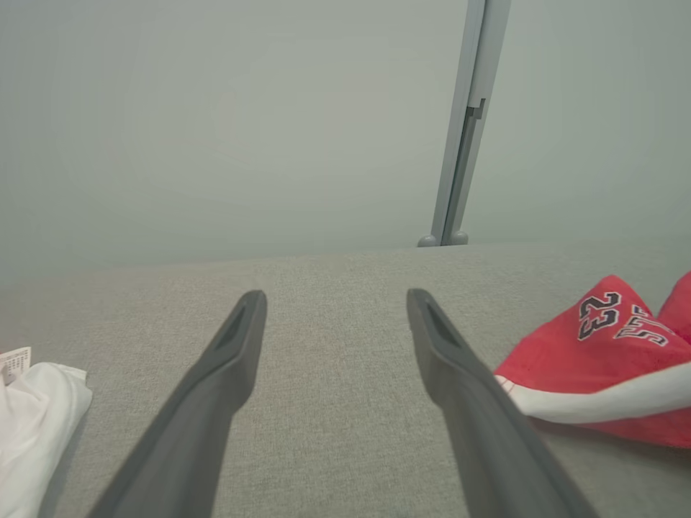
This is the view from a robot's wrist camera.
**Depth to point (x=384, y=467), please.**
19.2 cm.

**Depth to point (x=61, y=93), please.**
50.4 cm.

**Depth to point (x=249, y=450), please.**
19.7 cm.

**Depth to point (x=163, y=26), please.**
49.6 cm.

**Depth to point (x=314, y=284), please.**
35.8 cm.

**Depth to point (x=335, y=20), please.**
53.7 cm.

